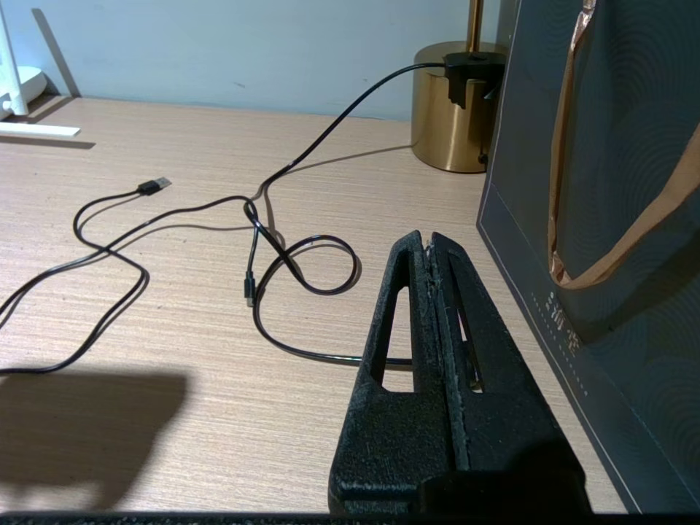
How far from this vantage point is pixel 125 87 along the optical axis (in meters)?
0.661

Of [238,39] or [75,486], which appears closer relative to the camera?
[75,486]

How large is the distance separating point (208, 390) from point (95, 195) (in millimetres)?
289

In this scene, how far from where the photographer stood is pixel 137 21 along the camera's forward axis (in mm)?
596

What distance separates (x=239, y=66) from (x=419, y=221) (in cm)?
33.1

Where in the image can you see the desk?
(174, 343)

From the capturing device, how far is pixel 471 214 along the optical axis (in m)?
0.461

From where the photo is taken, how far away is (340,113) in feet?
2.052

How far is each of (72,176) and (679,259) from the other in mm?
564

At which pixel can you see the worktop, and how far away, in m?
(174, 378), 0.336 m

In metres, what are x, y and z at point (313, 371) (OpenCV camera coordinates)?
(-0.025, 0.077, 0.335)

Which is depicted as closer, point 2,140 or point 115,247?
point 115,247

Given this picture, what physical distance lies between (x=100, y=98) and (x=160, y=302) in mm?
431

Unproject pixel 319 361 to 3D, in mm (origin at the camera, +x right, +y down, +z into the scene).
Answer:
(-20, 71, 341)

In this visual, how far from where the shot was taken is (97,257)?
0.435m

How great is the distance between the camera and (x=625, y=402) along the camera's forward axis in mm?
250

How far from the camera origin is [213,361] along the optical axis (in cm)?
34.6

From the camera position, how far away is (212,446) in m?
0.296

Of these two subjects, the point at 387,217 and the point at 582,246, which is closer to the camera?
the point at 582,246
